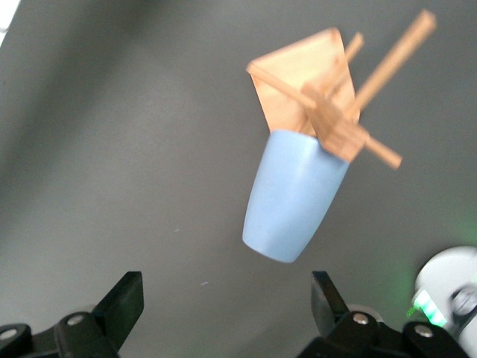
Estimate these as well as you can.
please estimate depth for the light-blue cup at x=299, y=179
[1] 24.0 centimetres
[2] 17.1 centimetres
[1] 24.0 centimetres
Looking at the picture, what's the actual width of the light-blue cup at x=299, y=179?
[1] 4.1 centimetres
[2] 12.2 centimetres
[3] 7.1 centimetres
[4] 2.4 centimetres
[3] 7.1 centimetres
